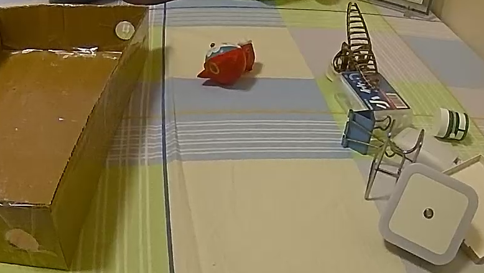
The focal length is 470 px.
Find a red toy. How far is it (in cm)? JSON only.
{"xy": [230, 63], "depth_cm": 47.6}
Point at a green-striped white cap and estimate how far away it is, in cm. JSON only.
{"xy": [454, 123], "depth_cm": 45.7}
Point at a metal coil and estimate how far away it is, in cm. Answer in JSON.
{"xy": [359, 38], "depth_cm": 48.1}
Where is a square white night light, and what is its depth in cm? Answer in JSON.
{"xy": [427, 214], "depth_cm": 33.6}
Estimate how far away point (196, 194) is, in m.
0.377
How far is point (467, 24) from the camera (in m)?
0.672
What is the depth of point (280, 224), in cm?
36.4
